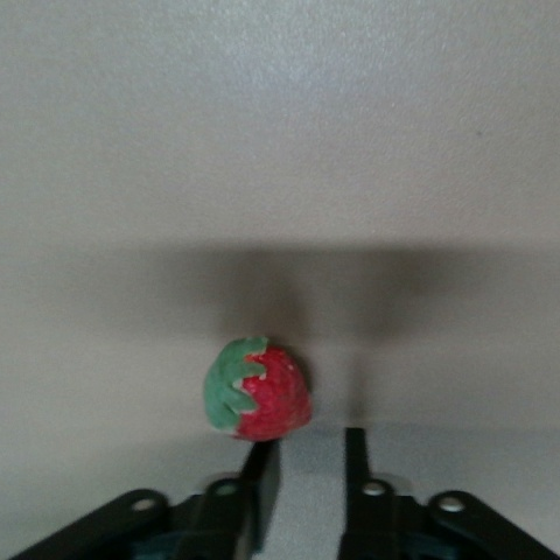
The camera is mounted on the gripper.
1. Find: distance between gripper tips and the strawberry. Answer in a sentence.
The strawberry is 0.045 metres away.
